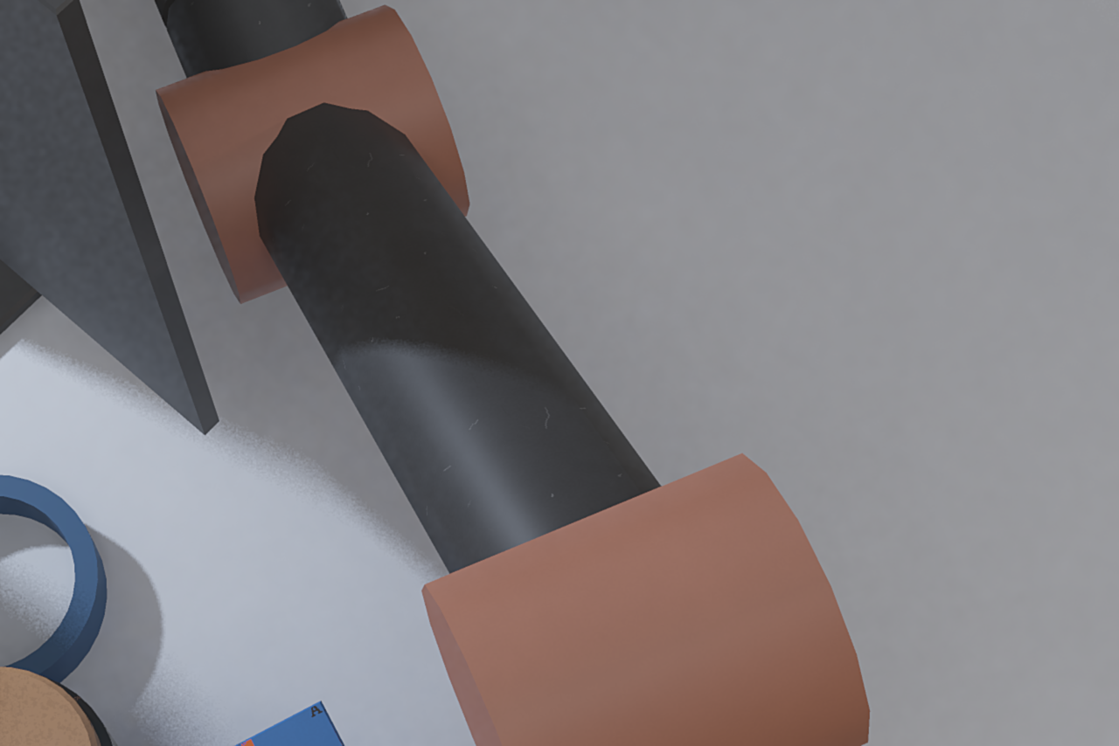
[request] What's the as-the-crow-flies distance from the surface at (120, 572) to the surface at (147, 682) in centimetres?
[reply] 5.0 centimeters.
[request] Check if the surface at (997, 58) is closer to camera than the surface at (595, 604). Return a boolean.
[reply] False
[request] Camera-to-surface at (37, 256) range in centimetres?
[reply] 91.1 centimeters.
